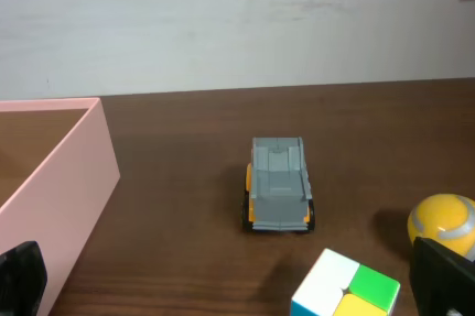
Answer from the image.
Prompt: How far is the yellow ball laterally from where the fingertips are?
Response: Roughly 17.0 centimetres to the right for the yellow ball.

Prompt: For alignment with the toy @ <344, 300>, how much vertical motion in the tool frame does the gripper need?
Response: Estimate: 11.0 centimetres down.

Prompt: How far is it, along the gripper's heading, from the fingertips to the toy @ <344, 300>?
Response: It's 8.0 centimetres.

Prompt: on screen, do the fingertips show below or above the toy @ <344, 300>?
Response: The fingertips appear above the toy @ <344, 300> in the image.

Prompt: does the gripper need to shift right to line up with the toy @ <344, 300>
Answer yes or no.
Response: Yes.

